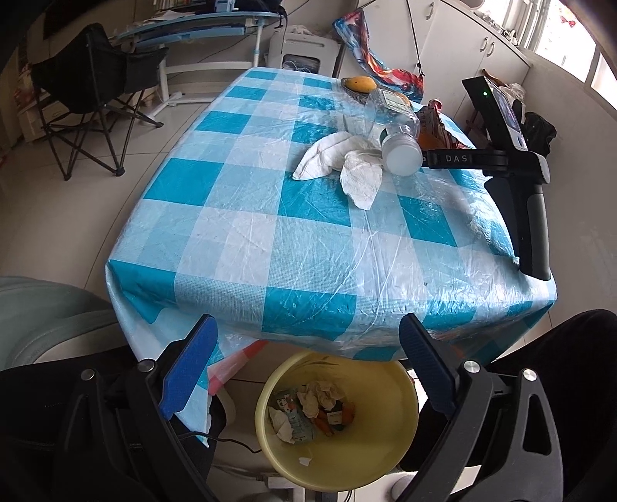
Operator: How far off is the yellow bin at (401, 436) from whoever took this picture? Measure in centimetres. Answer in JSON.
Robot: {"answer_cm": 25.5}
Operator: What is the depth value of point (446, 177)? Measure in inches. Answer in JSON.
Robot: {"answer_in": 10.3}
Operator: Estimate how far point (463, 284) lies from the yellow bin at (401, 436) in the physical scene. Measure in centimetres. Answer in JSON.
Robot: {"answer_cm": 26.9}
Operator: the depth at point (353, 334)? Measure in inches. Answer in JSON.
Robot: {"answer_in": 6.1}
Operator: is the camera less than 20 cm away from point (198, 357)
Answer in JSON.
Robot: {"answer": true}
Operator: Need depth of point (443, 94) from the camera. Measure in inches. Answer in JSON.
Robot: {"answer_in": 39.7}
